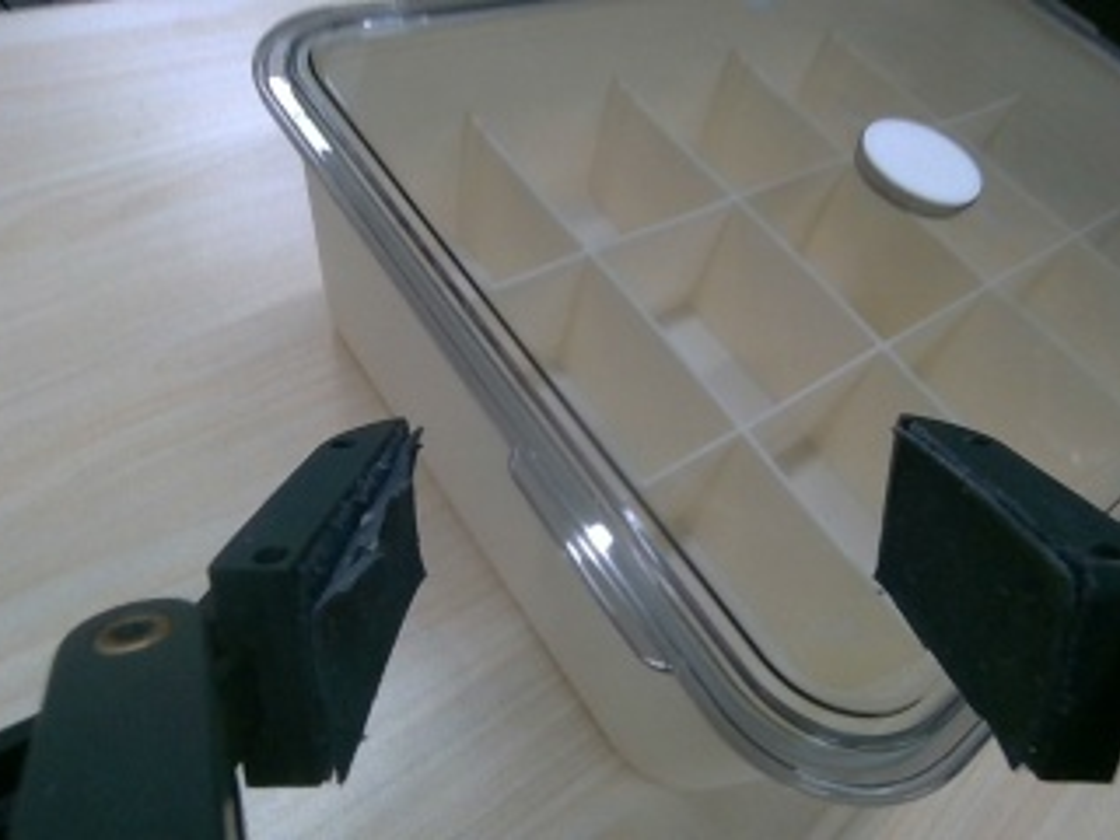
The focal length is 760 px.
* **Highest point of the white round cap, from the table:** 82mm
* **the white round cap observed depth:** 202mm
